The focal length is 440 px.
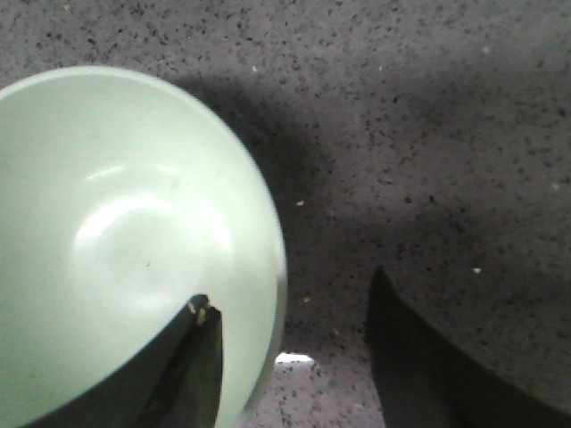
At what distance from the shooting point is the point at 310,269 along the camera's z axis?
0.593 ft

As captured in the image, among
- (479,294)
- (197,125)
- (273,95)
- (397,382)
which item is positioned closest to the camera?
(397,382)

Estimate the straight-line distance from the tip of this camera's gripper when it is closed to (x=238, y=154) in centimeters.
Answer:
5.2

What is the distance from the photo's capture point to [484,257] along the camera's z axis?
0.171 metres

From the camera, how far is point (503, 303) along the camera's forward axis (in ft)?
0.552

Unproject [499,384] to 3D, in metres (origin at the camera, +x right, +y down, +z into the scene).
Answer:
(0.034, 0.029, 0.071)

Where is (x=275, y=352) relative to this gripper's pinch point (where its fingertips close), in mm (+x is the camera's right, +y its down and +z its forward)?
(-5, 11, 10)

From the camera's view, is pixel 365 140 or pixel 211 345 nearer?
pixel 211 345

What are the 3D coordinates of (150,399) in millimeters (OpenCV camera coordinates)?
(-21, 31, 69)

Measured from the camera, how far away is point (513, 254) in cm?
16.9

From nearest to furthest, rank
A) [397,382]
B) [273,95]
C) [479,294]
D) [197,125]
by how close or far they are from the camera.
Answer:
[397,382], [197,125], [479,294], [273,95]

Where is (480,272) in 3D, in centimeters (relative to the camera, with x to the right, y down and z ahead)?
(7.6, 2.7, 17.1)

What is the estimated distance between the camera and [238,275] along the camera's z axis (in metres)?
0.184

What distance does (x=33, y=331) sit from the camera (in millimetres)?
183

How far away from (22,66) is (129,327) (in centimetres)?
13.3

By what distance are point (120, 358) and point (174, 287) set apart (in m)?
0.038

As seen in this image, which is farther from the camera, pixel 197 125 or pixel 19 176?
pixel 19 176

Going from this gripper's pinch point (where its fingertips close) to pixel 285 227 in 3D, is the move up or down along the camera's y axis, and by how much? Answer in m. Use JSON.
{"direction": "up", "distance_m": 0.022}

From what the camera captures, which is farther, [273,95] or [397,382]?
[273,95]

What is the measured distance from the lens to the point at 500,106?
0.175 m

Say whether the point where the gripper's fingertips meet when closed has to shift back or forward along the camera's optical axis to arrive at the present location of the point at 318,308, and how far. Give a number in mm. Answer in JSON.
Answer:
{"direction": "forward", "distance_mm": 62}

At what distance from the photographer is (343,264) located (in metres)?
0.179

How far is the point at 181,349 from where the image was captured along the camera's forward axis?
0.277ft

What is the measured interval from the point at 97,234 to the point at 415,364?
0.160 metres

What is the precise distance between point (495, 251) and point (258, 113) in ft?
0.363

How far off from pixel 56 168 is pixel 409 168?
0.143m

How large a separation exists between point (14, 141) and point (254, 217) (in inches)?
3.63
